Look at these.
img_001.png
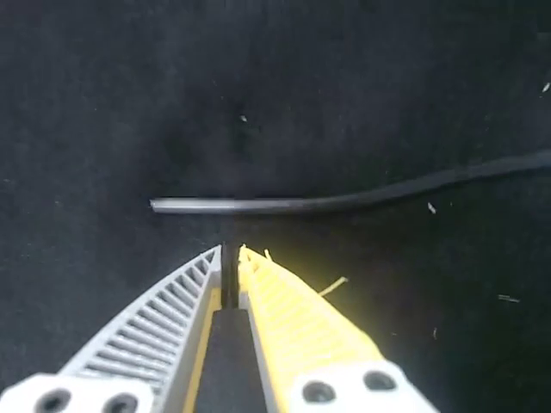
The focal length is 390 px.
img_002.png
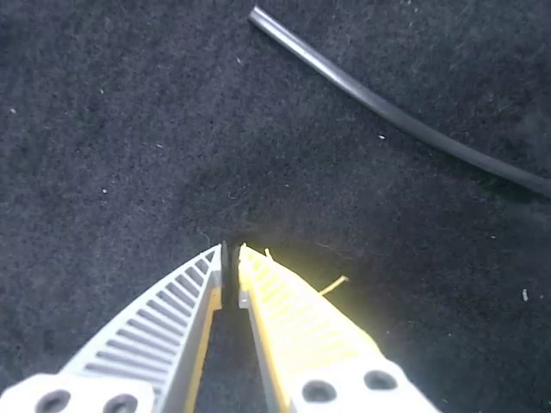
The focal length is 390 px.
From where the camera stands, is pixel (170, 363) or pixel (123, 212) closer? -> pixel (170, 363)
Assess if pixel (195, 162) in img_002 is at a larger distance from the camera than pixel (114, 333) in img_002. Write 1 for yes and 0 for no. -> 1
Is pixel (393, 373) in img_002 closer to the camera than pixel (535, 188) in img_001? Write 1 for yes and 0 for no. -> 1
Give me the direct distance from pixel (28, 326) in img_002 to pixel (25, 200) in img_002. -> 4 centimetres
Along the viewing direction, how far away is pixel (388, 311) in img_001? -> 13 centimetres
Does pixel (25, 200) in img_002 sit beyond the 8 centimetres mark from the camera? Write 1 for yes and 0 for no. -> 1
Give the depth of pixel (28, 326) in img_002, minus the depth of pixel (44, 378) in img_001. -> 6 centimetres
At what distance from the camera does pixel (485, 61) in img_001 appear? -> 12 centimetres
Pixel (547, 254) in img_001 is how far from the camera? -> 12 centimetres
